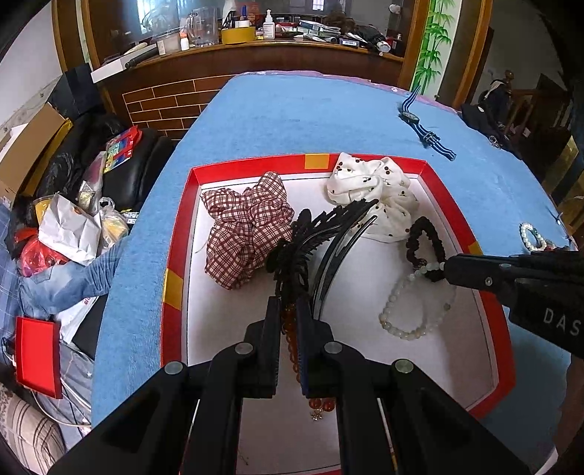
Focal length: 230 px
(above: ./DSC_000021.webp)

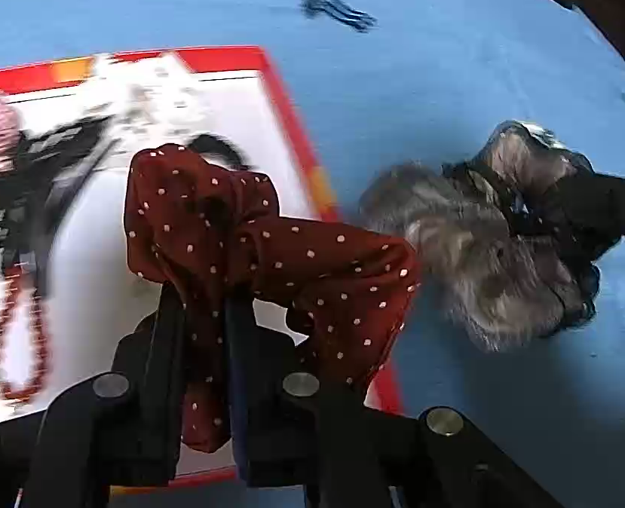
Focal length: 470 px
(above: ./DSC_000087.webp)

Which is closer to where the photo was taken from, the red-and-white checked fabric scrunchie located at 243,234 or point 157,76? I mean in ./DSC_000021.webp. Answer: The red-and-white checked fabric scrunchie located at 243,234
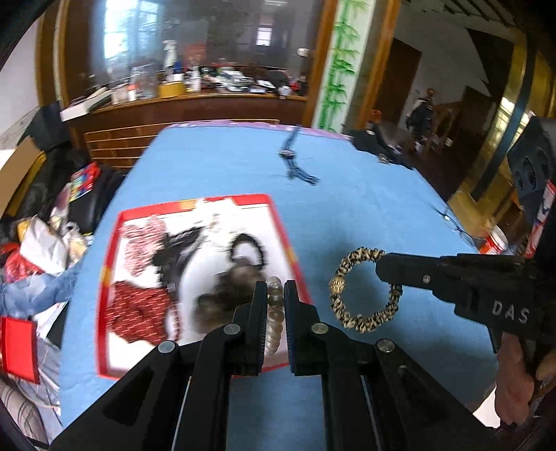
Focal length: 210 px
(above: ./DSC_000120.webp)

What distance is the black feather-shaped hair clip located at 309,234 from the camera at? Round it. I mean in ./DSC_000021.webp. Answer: ~16 cm
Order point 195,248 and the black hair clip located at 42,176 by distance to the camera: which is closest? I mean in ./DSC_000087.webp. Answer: Point 195,248
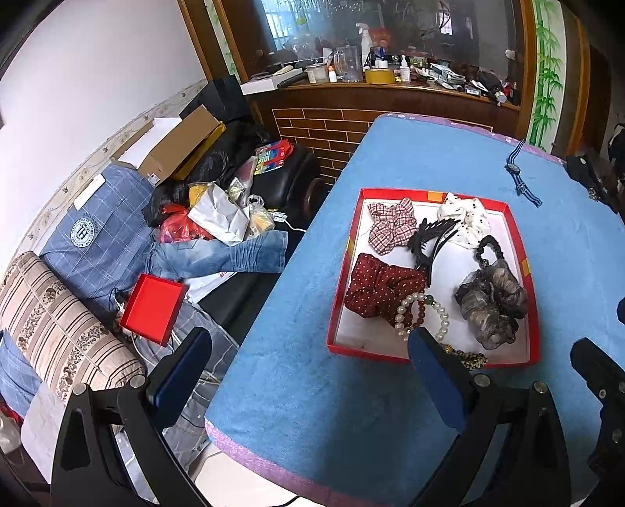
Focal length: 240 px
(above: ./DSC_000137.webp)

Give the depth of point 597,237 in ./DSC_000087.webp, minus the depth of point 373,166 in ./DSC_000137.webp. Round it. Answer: -31 cm
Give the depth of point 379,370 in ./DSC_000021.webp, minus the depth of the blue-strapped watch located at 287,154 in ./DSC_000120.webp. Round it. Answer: -44 cm
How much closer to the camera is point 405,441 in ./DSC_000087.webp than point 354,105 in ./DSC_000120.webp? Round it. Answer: 75 cm
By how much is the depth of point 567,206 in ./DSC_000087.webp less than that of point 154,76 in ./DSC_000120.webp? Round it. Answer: 41 cm
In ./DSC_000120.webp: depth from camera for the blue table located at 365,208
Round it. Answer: ~43 cm
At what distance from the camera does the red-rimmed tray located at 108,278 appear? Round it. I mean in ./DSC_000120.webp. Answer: ~22 cm
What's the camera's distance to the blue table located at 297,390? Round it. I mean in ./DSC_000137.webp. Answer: ~24 cm
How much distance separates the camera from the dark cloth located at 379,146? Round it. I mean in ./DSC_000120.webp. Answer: ~63 cm
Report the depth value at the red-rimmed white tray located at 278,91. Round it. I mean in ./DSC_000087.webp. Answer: ~29 cm
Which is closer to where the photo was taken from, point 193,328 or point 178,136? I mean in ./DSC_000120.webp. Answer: Point 193,328
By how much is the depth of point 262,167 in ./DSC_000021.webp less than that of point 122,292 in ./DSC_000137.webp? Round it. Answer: 57 cm
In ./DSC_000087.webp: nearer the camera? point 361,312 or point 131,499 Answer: Point 361,312
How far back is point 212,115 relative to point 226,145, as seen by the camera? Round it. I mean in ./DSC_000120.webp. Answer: ~19 cm
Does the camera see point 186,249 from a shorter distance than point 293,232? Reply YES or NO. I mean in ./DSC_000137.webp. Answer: YES
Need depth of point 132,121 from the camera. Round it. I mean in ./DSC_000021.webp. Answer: ~74 cm
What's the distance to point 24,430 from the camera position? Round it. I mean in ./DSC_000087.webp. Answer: ~7 cm
